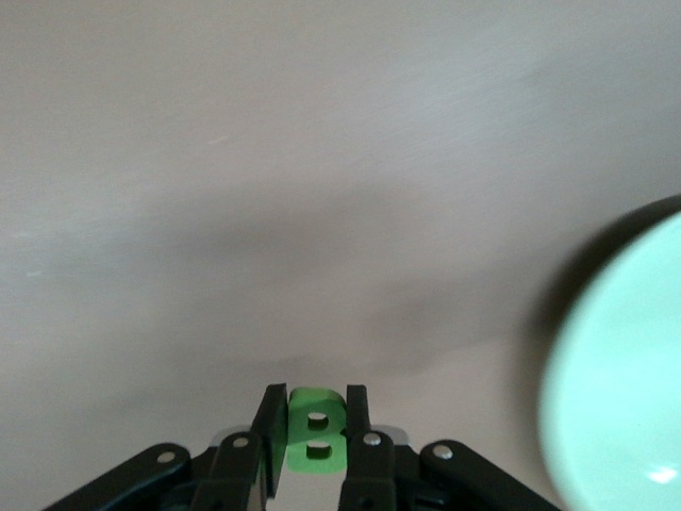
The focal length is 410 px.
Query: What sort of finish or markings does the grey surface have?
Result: It has a smooth, slightly shiny finish with blurry darker patches and a few faint light marks.
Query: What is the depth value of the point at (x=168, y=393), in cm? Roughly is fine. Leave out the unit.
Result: 22
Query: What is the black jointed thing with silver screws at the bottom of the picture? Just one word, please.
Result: Gripper
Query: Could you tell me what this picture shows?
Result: A black robot gripper holds a small green piece with two holes above a shiny grey surface, with a pale mint-green round object partly in view on the right.
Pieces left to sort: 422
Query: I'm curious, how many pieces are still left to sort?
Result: There are 422 pieces left to sort.
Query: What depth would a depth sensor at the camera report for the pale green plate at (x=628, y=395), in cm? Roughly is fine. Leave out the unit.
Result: 21
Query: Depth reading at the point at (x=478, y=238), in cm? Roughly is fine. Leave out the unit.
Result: 20
